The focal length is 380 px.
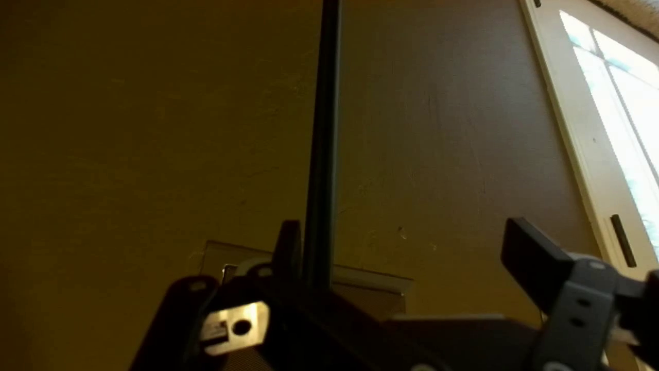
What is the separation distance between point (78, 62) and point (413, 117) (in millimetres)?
433

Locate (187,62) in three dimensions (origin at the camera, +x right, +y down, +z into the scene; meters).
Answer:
(-0.174, -0.150, 0.452)

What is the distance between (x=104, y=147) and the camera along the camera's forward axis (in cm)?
37.6

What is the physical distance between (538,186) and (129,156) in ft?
2.054

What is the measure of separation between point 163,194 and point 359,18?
42.5cm

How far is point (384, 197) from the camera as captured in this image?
50.2cm

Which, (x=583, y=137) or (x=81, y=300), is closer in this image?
(x=81, y=300)

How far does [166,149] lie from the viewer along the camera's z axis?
0.401m

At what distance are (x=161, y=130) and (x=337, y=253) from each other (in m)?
0.239

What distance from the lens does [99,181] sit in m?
0.362

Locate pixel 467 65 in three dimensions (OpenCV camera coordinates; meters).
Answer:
(0.248, -0.226, 0.699)

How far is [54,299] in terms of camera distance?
12.33 inches

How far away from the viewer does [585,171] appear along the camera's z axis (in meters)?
0.722

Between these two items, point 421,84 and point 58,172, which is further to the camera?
point 421,84

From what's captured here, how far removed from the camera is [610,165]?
78.0 centimetres

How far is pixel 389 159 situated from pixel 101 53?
367 mm

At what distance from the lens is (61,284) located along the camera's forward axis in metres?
0.319

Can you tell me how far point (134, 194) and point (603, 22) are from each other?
1350mm

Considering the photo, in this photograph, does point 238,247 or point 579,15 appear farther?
point 579,15

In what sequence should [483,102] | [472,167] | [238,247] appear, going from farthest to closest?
[483,102]
[472,167]
[238,247]

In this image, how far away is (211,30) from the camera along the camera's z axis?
0.486 metres

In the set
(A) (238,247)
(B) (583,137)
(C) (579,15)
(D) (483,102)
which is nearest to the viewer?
(A) (238,247)

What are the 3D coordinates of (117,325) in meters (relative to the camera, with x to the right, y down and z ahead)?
(-0.184, 0.118, 0.323)
